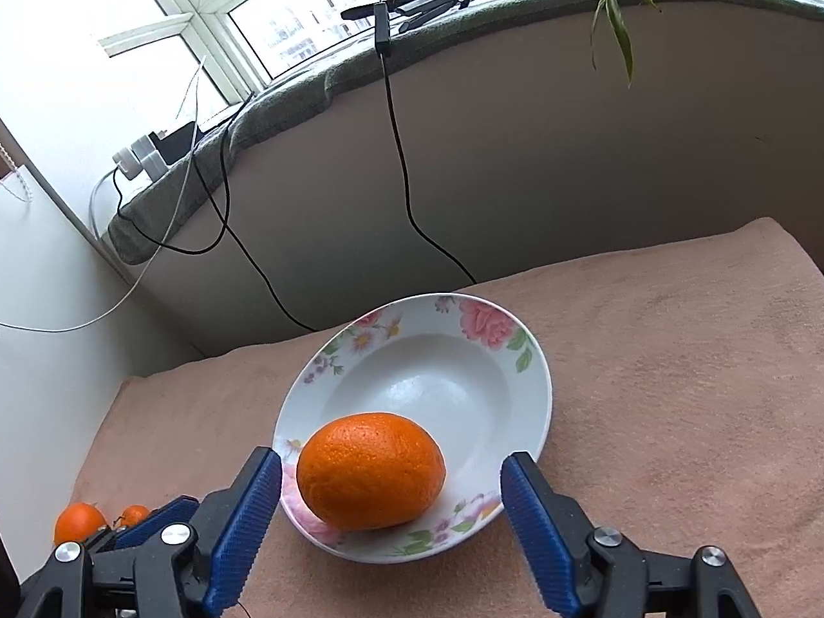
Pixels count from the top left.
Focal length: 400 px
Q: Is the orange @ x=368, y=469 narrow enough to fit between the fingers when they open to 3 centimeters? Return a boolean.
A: false
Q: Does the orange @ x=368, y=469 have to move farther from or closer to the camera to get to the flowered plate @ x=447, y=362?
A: farther
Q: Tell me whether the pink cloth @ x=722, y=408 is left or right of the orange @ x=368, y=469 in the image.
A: right
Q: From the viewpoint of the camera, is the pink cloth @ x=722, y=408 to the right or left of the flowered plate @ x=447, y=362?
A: right
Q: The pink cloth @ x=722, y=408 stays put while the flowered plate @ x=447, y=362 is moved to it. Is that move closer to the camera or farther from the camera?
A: closer
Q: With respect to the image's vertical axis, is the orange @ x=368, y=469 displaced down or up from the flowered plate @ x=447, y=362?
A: down
